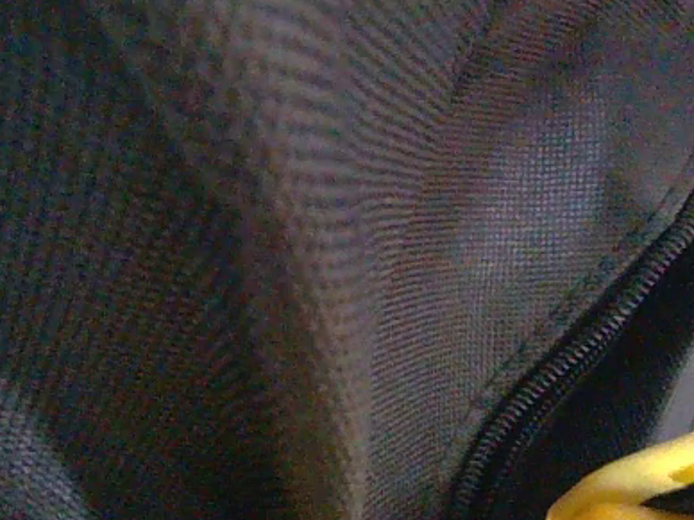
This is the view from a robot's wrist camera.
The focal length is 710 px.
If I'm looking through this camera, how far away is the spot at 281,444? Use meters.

Around 0.068 meters.

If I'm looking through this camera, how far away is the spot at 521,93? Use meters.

Around 0.129 meters.

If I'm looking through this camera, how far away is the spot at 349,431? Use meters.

Around 0.067 meters.

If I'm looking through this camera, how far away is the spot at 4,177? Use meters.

Around 0.060 meters.

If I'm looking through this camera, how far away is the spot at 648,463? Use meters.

Around 0.099 meters.

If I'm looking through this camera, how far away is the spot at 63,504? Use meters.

Around 0.081 meters.

